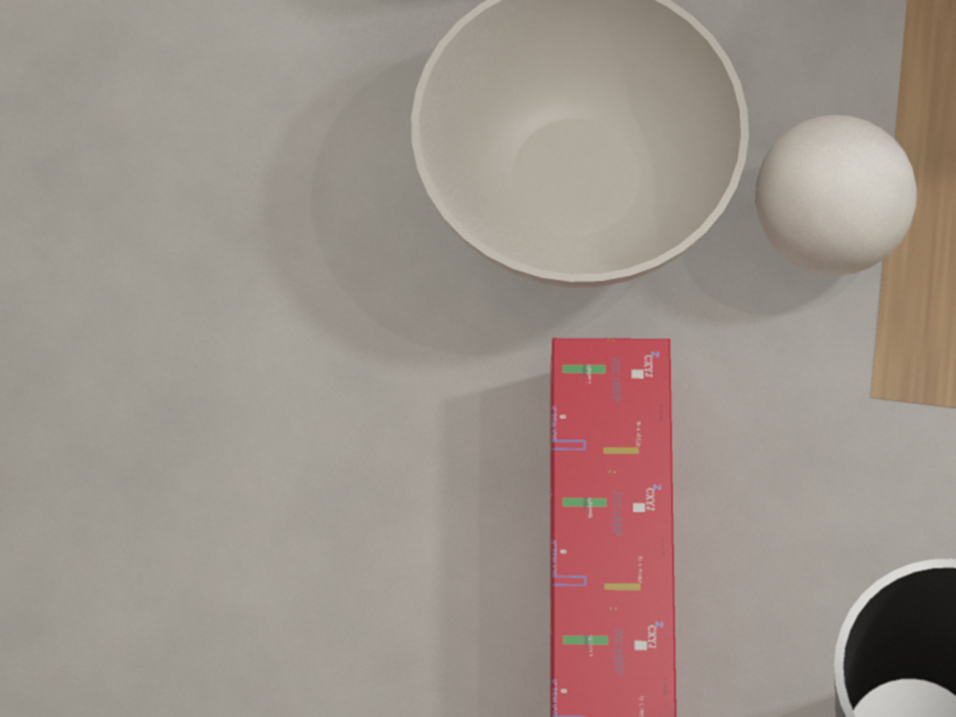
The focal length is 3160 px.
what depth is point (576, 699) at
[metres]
1.15
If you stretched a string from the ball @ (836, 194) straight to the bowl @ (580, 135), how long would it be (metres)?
0.12
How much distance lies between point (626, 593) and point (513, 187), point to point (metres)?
0.19
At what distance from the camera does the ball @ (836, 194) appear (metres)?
1.20
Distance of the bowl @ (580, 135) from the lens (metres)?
1.27
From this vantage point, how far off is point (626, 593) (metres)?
1.17
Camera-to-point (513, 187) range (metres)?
1.27
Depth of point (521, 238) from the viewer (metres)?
1.25
